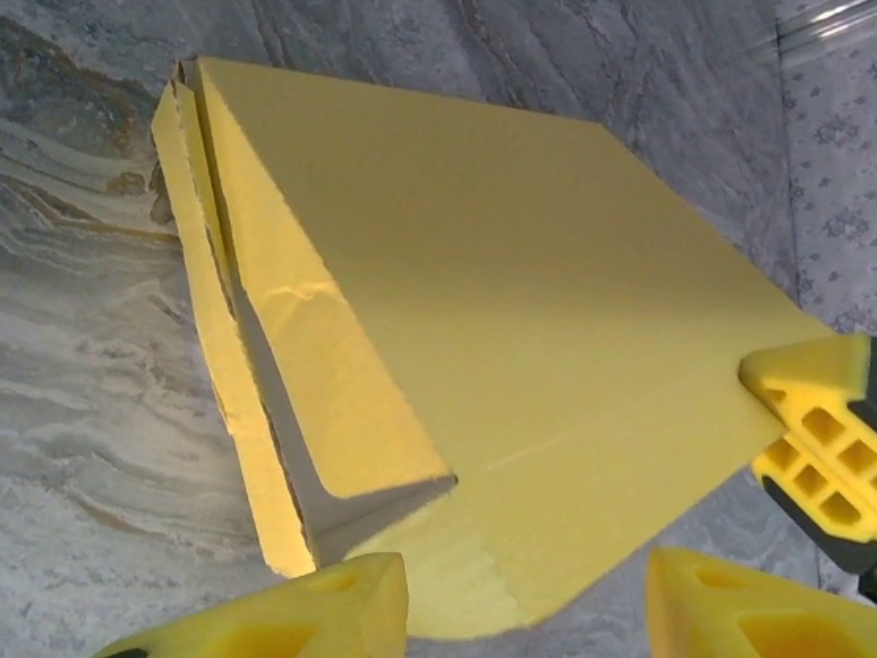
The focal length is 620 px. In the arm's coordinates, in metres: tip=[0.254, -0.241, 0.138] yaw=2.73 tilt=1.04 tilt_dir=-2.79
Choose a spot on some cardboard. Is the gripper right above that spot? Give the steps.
Cardboard: pixel (479, 301)
Going straight down, the gripper lands at: (174, 532)
Error right in the picture ≈ 0.033 m
Error up in the picture ≈ 0.058 m
Picture right, in the arm's axes = (cos(yaw), sin(yaw)) = (cos(2.73), sin(2.73)) = (-0.916, 0.400)
Picture up, in the arm's axes = (-sin(yaw), cos(yaw)) = (-0.400, -0.916)
Move = error right × picture right + error up × picture up = 0.033 × (-0.916, 0.400) + 0.058 × (-0.400, -0.916) = (-0.053, -0.040) m
New position = tip + move = (0.254, -0.241) + (-0.053, -0.040) = (0.201, -0.281) m
Distance to move = √((-0.053)² + (-0.040)²) = 0.066 m
Lined up (within 0.02 m)? 0.066 ≥ 0.02, so no
